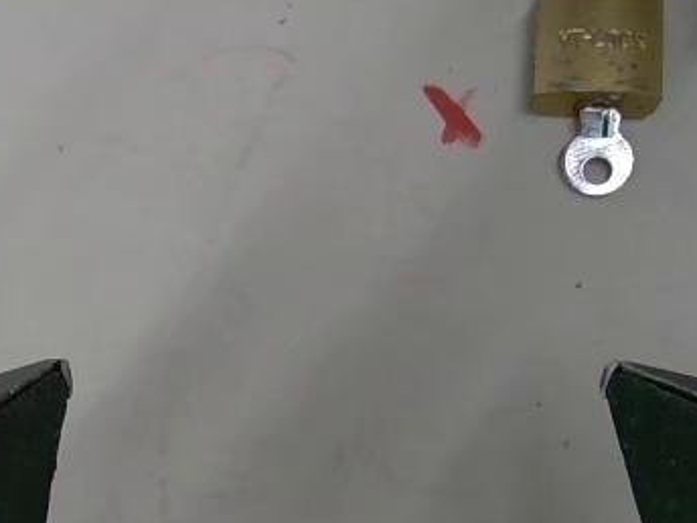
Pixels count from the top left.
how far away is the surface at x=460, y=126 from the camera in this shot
15.3 centimeters, roughly.
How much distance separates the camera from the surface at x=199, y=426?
About 13.8 centimeters from the camera.
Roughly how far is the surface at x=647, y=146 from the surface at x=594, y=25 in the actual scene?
~2.3 centimeters
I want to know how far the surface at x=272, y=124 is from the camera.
Maybe 15.5 centimeters.
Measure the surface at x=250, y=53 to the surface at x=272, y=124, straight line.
Approximately 1.6 centimeters.
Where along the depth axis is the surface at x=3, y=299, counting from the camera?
I'd say 14.6 centimeters.
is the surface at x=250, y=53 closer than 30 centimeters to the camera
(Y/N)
Y
